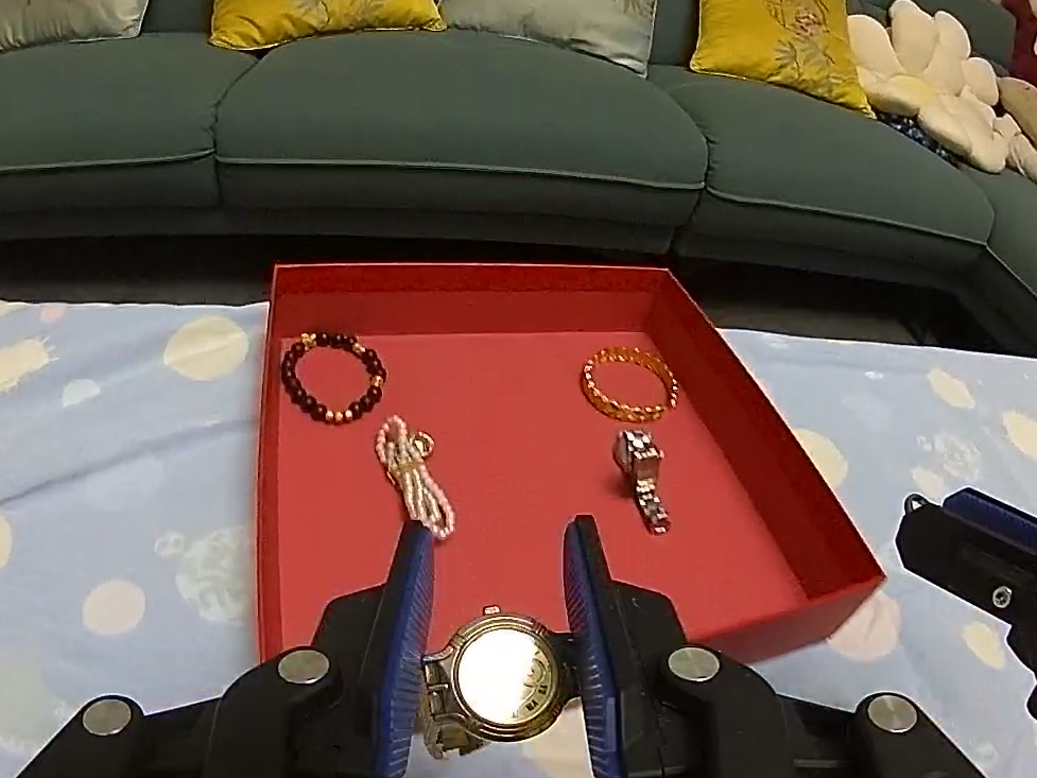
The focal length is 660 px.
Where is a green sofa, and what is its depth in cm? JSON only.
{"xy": [448, 123], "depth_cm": 82.9}
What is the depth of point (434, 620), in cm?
24.8
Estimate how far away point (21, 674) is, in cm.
18.7
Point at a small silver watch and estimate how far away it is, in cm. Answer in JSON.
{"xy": [641, 476], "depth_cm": 31.1}
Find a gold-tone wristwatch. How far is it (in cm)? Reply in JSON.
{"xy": [506, 680], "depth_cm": 9.9}
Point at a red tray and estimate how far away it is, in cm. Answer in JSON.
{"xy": [819, 516], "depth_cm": 27.1}
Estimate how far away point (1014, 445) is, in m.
0.398
